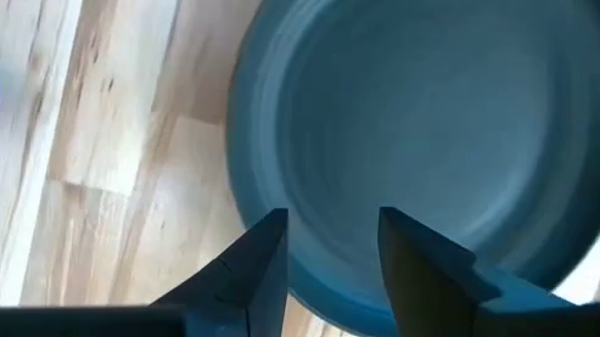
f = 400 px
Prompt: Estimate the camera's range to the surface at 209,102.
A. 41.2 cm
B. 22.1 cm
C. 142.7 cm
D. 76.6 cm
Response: B

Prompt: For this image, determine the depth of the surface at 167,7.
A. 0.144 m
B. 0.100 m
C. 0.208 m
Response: C

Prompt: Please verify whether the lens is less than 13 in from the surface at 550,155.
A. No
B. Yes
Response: B

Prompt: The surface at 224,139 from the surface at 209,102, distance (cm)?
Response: 2.2 cm

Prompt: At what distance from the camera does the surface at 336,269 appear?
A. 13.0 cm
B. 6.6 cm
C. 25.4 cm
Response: C

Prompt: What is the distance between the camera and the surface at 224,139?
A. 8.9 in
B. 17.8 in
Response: A

